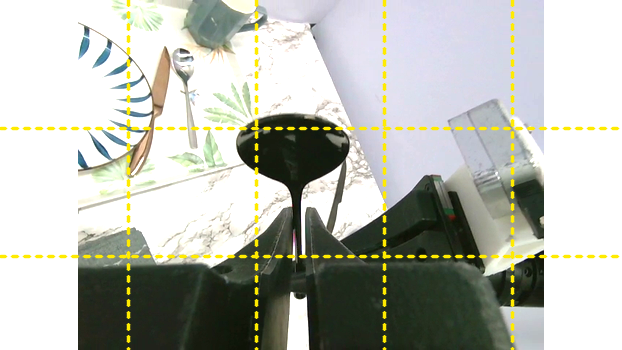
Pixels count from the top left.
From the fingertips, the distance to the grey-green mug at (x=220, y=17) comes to 0.425 m.
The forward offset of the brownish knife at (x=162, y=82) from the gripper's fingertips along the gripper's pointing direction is 0.304 m.
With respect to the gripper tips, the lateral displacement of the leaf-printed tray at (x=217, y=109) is 0.157 m to the left.
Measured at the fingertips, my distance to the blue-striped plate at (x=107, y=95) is 0.366 m.
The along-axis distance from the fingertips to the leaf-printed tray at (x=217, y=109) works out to 0.322 m.
